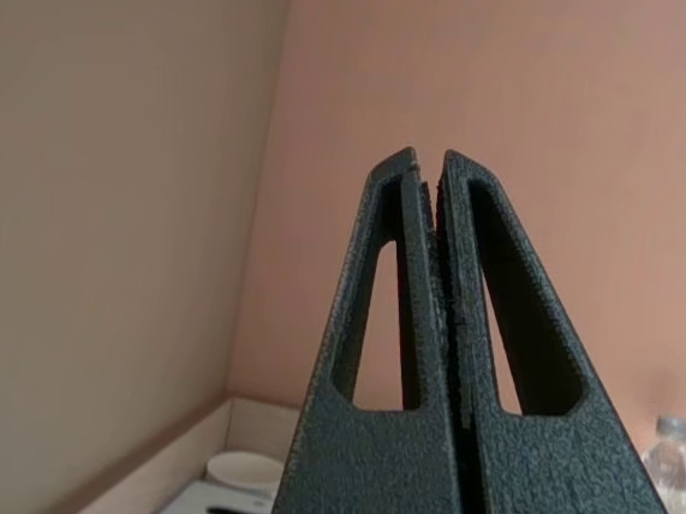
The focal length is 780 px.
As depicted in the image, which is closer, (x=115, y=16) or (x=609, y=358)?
(x=115, y=16)

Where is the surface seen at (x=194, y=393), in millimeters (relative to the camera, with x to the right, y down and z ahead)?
(-156, 141, 832)

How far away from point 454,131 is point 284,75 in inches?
8.04

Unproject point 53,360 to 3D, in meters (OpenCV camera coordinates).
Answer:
(-0.198, 0.070, 0.543)

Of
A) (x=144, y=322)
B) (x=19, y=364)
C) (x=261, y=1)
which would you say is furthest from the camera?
(x=261, y=1)

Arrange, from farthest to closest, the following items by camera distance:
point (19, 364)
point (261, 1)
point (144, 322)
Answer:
point (261, 1)
point (144, 322)
point (19, 364)

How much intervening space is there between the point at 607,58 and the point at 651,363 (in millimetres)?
333

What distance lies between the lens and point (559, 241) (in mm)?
848

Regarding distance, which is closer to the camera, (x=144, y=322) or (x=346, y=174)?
(x=144, y=322)

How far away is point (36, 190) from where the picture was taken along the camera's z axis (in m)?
0.484

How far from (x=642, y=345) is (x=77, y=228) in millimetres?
603

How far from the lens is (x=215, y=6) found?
678mm

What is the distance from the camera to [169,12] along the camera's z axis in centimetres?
60.2

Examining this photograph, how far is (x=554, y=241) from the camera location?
851 millimetres

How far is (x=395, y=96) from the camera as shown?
862 millimetres

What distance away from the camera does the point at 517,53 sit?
835 millimetres

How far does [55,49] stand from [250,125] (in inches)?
14.29

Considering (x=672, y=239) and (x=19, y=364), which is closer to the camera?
(x=19, y=364)

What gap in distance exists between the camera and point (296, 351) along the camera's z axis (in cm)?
91.5

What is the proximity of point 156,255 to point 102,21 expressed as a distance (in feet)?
0.713

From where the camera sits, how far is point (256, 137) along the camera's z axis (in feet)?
2.794

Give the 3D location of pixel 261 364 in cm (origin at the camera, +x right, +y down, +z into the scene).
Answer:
(-9.5, 12.3, 92.3)

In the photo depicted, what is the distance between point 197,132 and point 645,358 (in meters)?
0.529
